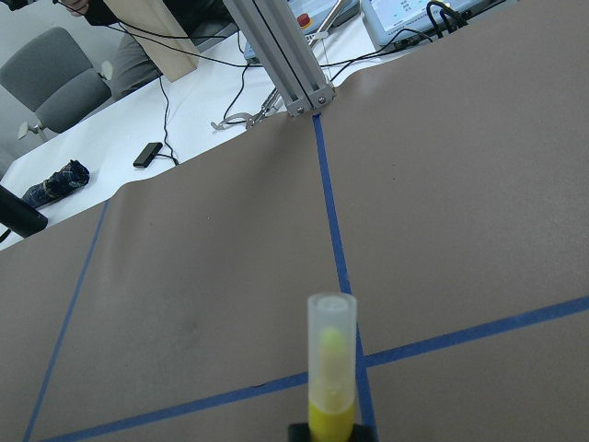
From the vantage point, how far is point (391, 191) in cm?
44.1

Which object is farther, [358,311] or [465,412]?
[358,311]

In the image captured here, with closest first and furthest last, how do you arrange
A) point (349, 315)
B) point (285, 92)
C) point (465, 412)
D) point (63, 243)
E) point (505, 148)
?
point (349, 315) < point (465, 412) < point (505, 148) < point (285, 92) < point (63, 243)

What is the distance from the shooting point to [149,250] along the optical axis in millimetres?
585

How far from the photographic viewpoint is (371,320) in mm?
365

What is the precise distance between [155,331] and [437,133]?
38.4 centimetres

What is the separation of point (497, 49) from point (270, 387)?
1.467 feet

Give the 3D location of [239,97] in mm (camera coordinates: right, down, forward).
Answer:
(-125, -277, 963)

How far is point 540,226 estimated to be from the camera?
344mm

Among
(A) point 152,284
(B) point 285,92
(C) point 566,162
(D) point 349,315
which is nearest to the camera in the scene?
(D) point 349,315

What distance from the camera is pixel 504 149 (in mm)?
406

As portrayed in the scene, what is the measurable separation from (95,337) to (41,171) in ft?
3.161

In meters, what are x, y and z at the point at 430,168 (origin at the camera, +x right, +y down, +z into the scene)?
(0.139, -0.052, 0.434)

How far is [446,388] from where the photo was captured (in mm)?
306

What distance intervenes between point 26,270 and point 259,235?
48.0 cm

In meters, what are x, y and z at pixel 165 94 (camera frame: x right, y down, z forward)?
(-0.359, -0.347, 1.176)

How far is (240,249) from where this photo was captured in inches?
19.61

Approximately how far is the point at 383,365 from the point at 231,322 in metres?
0.169

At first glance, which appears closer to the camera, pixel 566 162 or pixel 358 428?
pixel 358 428

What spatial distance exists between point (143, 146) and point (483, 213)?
878 mm

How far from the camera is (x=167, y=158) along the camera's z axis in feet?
3.112

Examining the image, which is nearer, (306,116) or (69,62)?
(306,116)

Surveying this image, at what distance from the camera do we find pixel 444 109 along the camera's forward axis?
0.475 m
